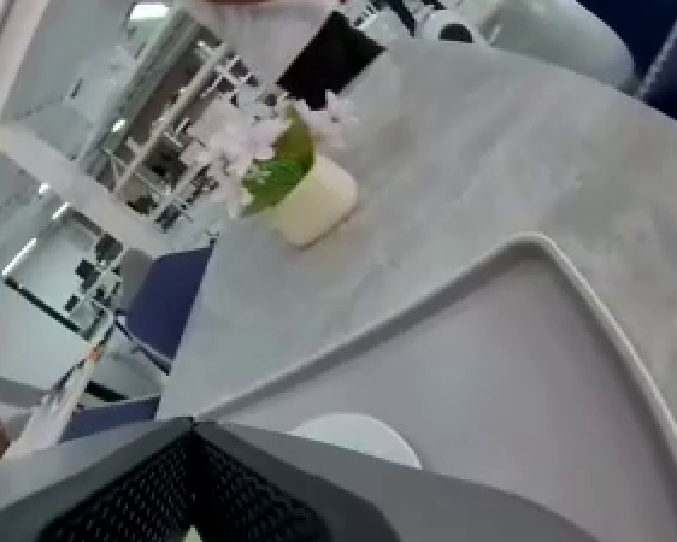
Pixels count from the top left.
Please report the distance between the lens and the dish at pixel (362, 442).
A. 44.8 cm
B. 25.9 cm
B
I'd like to know the distance between the dish at pixel (362, 442) and the spot at (478, 321).
A. 2.6 cm
B. 5.4 cm
C. 11.3 cm
C
What's the range from the camera to the spot at (487, 97)?
A. 13.2 cm
B. 79.0 cm
C. 24.0 cm
D. 43.5 cm
D
